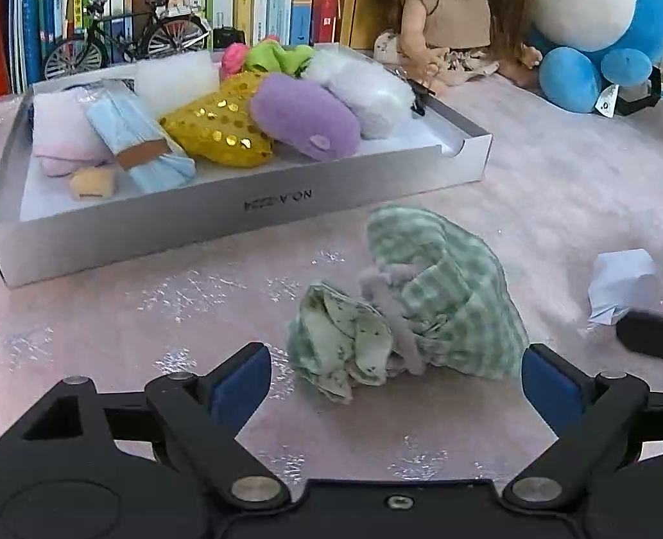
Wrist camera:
The spot at column 355, row 163 lies at roughly 25.1 cm from the camera.
Relative to the camera, the model bicycle at pixel column 127, row 34 sits at a depth of 41.8 cm.
The photo places the crumpled green checked cloth at pixel column 422, row 304 at a depth of 16.8 cm.
The photo places the purple plush at pixel column 306, row 124 at a depth of 27.9 cm.
Of the shallow white box at pixel column 248, row 208 and the spot at column 355, row 383, the one farther from the camera is the shallow white box at pixel column 248, row 208.
Between the spot at column 206, row 261 and the spot at column 525, row 184, the nearer to the camera turns out to be the spot at column 206, row 261.
